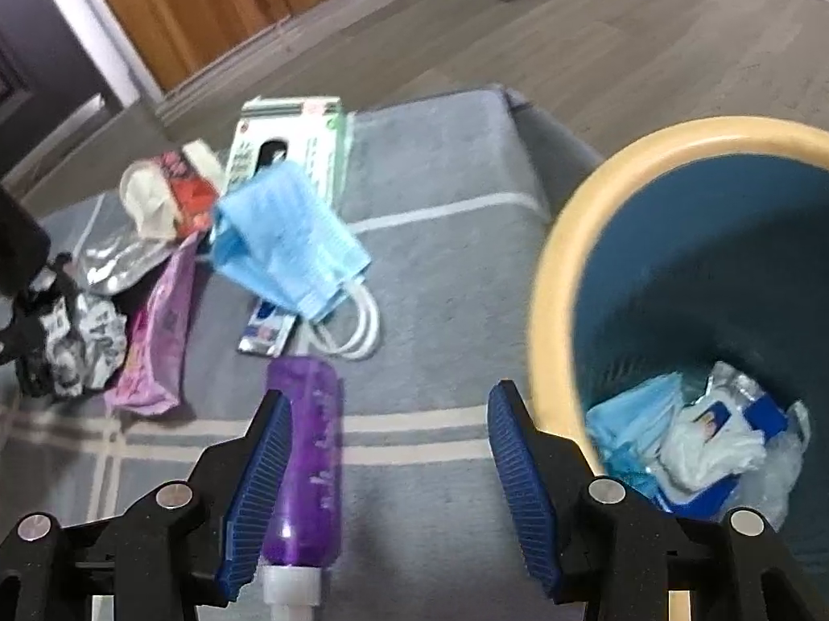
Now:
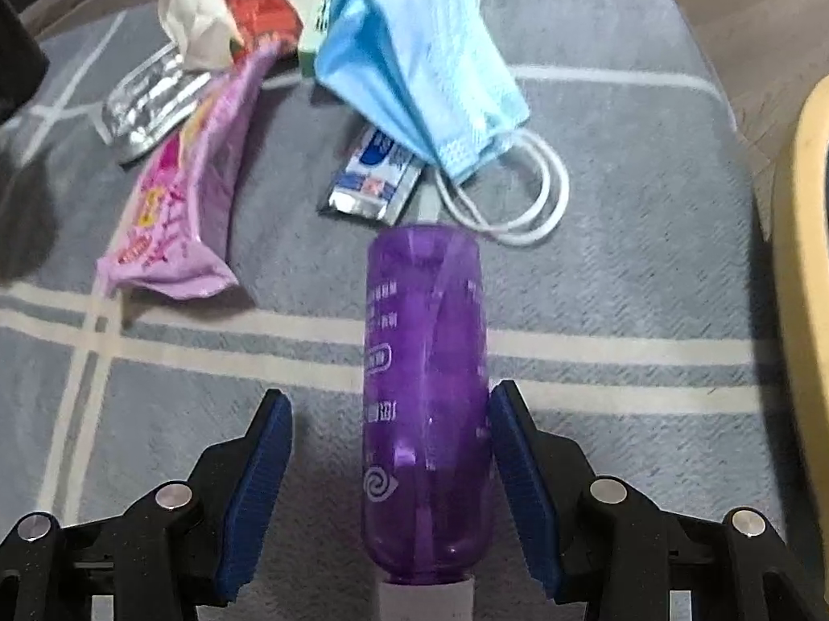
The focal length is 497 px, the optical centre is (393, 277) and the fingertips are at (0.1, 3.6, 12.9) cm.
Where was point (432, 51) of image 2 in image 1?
[283, 239]
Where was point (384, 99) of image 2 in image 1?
[259, 276]
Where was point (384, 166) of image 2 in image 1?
[271, 318]
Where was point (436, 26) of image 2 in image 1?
[283, 221]
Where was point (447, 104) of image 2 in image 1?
[299, 272]
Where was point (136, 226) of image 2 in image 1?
[126, 370]
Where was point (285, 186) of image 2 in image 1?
[219, 333]
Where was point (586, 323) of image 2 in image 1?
[399, 405]
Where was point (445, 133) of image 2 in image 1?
[299, 293]
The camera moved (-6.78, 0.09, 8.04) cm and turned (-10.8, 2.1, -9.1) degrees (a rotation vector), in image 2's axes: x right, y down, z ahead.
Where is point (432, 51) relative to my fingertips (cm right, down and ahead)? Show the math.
Match in image 1: (283, 239)
Lens distortion: noticeable, but triangulation still works here
Without the rotation = (283, 239) rotated by (10.8, -2.1, 9.1) degrees = (275, 122)
Shift in x = 275 - 432 = -157 px
Pixels from centre = 275 - 393 = -118 px
Depth = (focal length · move right - pixels from centre · move ahead) / shift = (497 · (-6.78) - (-118) · 8.04) / (-157) = (-3369.66 - (-948.72)) / (-157) = -2420.94 / (-157) = 15.4 cm
Right of the camera ≈ 1.3 cm
Down from the camera ≈ -7.5 cm
From the fingertips = (right, down, depth) - fingertips = (1.3, -7.5, 15.4) - (0.1, 3.6, 12.9) = (1.2, -11.1, 2.5) cm
Would the fingertips close on that exact spot? no
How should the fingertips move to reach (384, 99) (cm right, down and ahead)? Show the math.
Match in image 1: (259, 276)
Lens distortion: small
Without the rotation = (259, 276) rotated by (10.8, -2.1, 9.1) degrees = (246, 157)
Shift in x = 246 - 384 = -138 px
Pixels from centre = 246 - 393 = -147 px
Depth = (focal length · move right - pixels from centre · move ahead) / shift = (497 · (-6.78) - (-147) · 8.04) / (-138) = (-3369.66 - (-1181.88)) / (-138) = -2187.78 / (-138) = 15.9 cm
Right of the camera ≈ -0.3 cm
Down from the camera ≈ -6.0 cm
From the fingertips = (right, down, depth) - fingertips = (-0.3, -6.0, 15.9) - (0.1, 3.6, 12.9) = (-0.4, -9.6, 3.0) cm
Would the fingertips close on that exact spot? no
